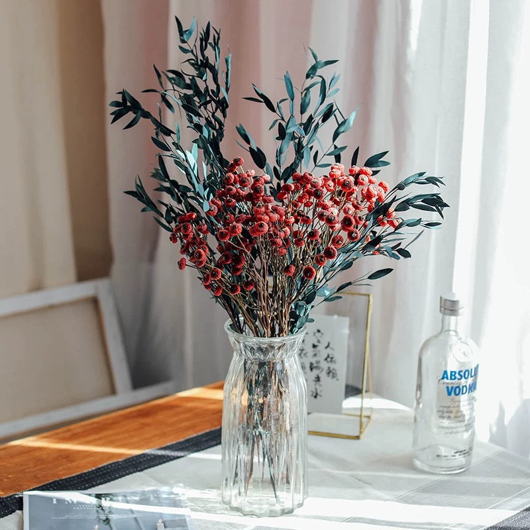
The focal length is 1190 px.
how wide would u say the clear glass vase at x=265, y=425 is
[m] 0.104 m
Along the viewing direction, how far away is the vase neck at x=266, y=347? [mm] 1450 mm
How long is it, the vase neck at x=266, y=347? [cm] 8.3 cm
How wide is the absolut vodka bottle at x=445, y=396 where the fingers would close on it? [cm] 7.8 cm
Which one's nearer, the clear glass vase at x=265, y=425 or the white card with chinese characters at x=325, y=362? the clear glass vase
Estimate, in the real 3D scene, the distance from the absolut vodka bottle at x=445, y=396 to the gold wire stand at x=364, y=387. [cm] 17.6 cm
